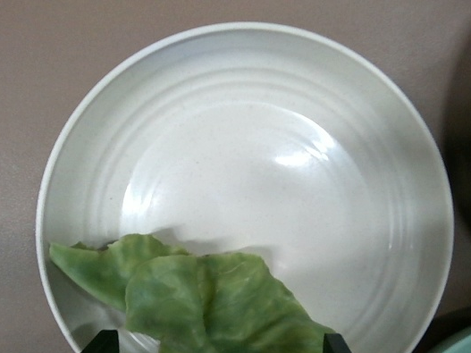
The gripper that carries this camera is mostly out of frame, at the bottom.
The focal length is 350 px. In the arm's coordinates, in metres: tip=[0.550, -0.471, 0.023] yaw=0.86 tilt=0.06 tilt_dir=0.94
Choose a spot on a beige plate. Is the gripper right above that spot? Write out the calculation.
Beige plate: at (71, 161)
Going straight down, the gripper lands at: (221, 349)
Gap right in the picture ≈ -0.067 m
Gap up in the picture ≈ 0.090 m
Picture right, in the arm's axes = (cos(yaw), sin(yaw)) = (cos(0.86), sin(0.86)) = (0.652, 0.758)
Picture up, in the arm's axes = (-sin(yaw), cos(yaw)) = (-0.758, 0.652)
Move = gap right * picture right + gap up * picture up = -0.067 * (0.652, 0.758) + 0.090 * (-0.758, 0.652) = (-0.112, 0.008) m
New position = tip + move = (0.550, -0.471) + (-0.112, 0.008) = (0.438, -0.463) m
Length of the move = sqrt((-0.112)^2 + 0.008^2) = 0.112 m
Lined up (within 0.02 m)? 0.112 >= 0.02, so no
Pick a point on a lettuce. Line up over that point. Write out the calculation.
Lettuce: at (223, 331)
Going straight down, the gripper lands at: (221, 349)
Gap right in the picture ≈ 0.001 m
Gap up in the picture ≈ 0.010 m
Picture right, in the arm's axes = (cos(yaw), sin(yaw)) = (cos(0.86), sin(0.86)) = (0.652, 0.758)
Picture up, in the arm's axes = (-sin(yaw), cos(yaw)) = (-0.758, 0.652)
Move = gap right * picture right + gap up * picture up = 0.001 * (0.652, 0.758) + 0.010 * (-0.758, 0.652) = (-0.007, 0.007) m
New position = tip + move = (0.550, -0.471) + (-0.007, 0.007) = (0.543, -0.464) m
Length of the move = sqrt((-0.007)^2 + 0.007^2) = 0.010 m
Lined up already (within 0.02 m)? 0.010 < 0.02, so yes
